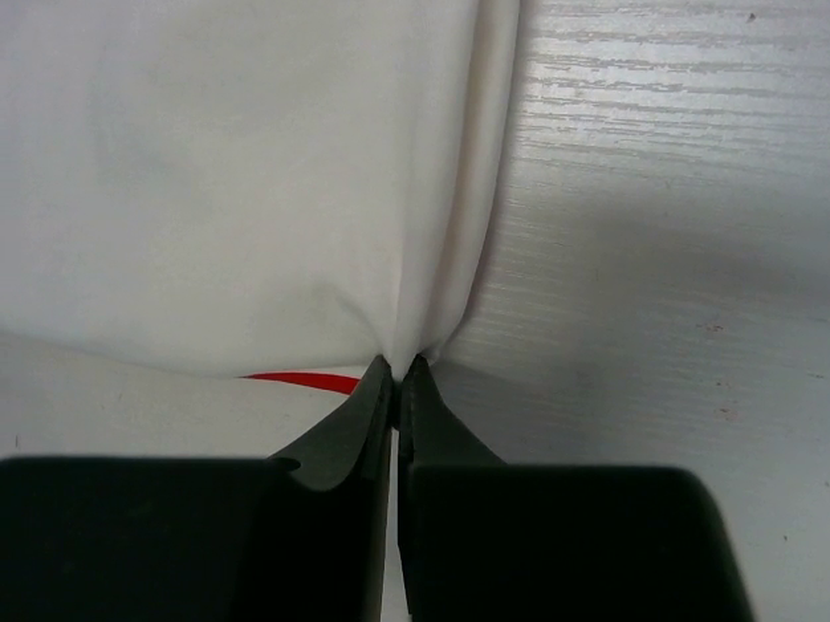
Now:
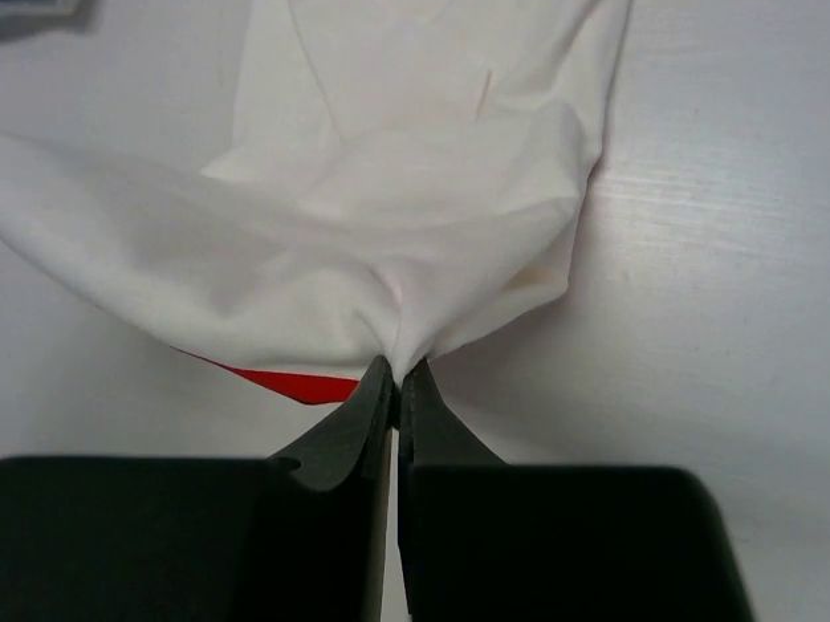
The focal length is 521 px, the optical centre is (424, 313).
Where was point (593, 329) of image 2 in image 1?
hidden
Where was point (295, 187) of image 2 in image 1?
out of view
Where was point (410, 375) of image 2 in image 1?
on the gripper
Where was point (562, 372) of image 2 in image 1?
hidden
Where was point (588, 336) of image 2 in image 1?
hidden
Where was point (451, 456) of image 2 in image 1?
on the gripper
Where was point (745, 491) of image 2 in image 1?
out of view
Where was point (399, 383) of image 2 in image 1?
on the gripper
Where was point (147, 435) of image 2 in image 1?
out of view
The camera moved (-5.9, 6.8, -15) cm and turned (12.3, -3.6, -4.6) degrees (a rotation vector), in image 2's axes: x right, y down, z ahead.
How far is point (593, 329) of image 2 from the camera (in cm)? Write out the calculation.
In image 1: hidden, so can't triangulate
Depth: about 27.9 cm
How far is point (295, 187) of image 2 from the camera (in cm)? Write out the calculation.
In image 1: out of view, so can't triangulate
Depth: about 32.2 cm
